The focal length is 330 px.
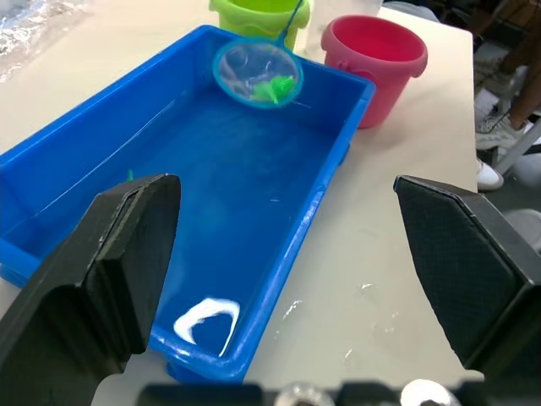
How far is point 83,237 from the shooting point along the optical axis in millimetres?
61

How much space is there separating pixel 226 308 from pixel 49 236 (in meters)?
0.139

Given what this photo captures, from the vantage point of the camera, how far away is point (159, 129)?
32.2 cm

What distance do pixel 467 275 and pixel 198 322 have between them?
7.23 inches

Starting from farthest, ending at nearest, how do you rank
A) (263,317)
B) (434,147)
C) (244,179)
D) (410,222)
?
(434,147)
(244,179)
(263,317)
(410,222)

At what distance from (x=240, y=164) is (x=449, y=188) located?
25.1 centimetres

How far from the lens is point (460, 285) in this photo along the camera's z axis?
2.71 inches

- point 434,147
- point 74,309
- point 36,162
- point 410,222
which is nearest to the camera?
point 74,309

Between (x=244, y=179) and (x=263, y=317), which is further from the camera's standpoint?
(x=244, y=179)

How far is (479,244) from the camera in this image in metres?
0.064

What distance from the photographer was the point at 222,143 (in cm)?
33.4

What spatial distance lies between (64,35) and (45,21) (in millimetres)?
25

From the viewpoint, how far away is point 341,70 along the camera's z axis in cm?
32.8

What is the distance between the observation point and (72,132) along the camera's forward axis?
235 mm

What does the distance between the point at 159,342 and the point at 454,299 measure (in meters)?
0.128

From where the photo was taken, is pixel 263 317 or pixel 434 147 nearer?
pixel 263 317

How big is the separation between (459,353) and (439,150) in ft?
1.217

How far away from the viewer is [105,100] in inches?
9.88

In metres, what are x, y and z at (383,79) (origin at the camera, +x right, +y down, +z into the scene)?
(0.120, -0.126, 0.342)

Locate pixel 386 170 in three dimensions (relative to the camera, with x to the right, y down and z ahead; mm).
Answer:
(127, -33, 353)

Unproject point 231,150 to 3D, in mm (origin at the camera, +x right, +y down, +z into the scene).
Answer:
(-37, -50, 330)

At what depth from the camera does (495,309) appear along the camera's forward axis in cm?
6.0
